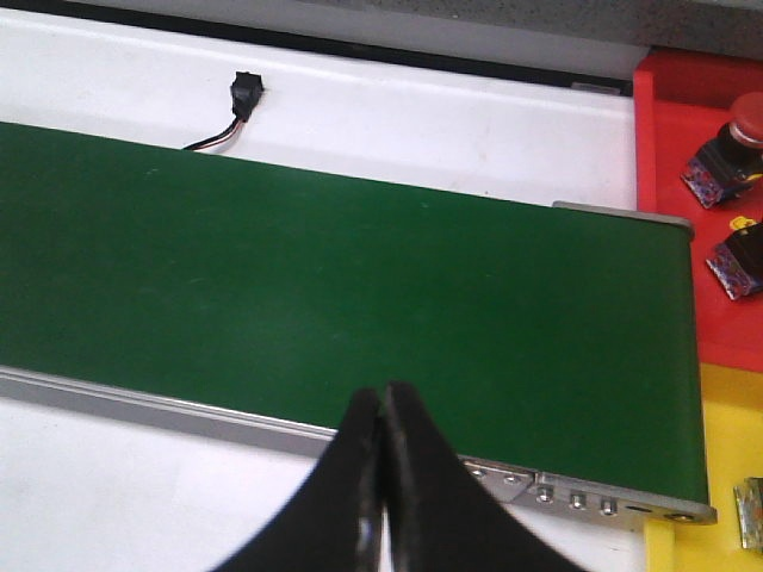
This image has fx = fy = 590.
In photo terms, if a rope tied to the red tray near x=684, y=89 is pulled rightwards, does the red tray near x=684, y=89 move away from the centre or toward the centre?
away from the centre
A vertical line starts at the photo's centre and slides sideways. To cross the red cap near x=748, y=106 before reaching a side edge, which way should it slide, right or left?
right
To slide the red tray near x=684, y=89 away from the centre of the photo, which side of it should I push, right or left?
left
